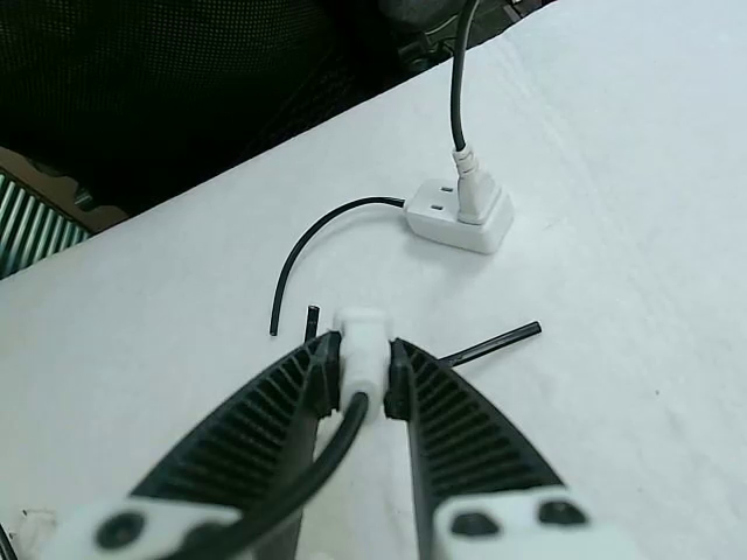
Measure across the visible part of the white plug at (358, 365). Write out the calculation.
Real span ≈ 1.2 cm
Edges: (341, 365), (389, 365)
Apparent span = 389 − 341 = 48 px
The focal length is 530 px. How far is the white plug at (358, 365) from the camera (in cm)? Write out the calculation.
Distance from the camera = focal length × real span / apparent span = 530 × 1.2 / 48 = 13.2 cm
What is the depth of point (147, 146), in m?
0.551
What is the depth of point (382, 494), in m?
0.223
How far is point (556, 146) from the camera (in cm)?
27.8
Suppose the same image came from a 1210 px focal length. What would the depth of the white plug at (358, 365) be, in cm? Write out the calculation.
Distance from the camera = focal length × real span / apparent span = 1210 × 1.2 / 48 = 30.2 cm
